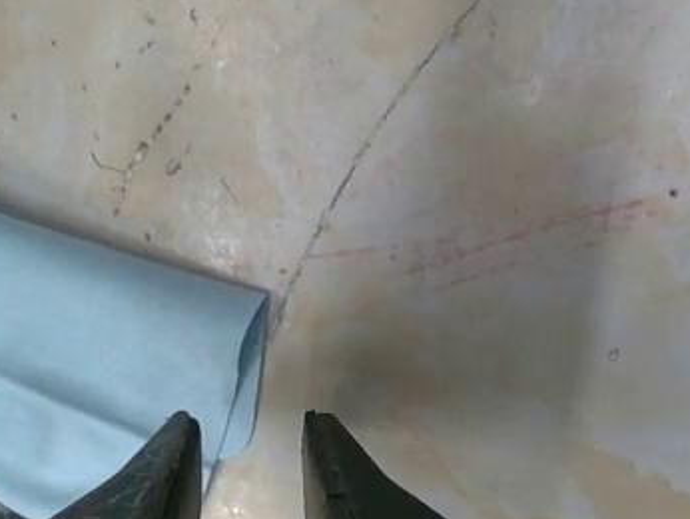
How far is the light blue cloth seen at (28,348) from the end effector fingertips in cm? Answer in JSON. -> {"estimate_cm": 6.5}
